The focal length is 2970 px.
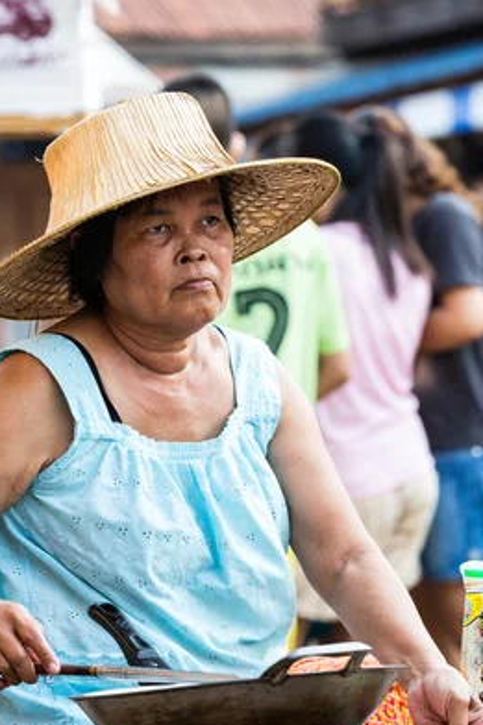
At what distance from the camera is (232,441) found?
16.9 ft

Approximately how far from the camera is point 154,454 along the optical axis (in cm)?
499

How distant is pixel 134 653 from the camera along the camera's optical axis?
15.4 ft

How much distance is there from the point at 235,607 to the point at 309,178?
1.01 metres

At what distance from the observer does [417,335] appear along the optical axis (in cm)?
963

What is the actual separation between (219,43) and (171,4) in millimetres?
2687

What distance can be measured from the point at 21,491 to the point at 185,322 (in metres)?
0.44

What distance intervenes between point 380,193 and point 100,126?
437 cm

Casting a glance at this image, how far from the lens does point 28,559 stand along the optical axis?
5.00 m

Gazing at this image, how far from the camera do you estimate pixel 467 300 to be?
977 cm

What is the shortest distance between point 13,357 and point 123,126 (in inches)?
18.5

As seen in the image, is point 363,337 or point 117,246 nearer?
point 117,246

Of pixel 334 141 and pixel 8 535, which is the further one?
pixel 334 141

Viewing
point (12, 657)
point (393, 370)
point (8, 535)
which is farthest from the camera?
point (393, 370)

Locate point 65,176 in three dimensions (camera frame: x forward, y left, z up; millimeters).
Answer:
(5273, 313, 331)

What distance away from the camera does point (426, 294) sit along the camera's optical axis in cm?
963

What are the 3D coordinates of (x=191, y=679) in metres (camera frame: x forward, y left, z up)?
(4.25, 0.07, -0.45)

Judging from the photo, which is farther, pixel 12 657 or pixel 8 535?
pixel 8 535

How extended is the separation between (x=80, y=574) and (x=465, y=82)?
15.7m

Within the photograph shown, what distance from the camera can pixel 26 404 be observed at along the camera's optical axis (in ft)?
16.1

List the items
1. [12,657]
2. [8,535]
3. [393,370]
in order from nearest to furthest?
[12,657], [8,535], [393,370]

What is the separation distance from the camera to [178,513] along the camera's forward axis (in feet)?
16.3

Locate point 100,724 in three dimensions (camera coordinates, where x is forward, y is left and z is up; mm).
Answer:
(3946, 187, -480)
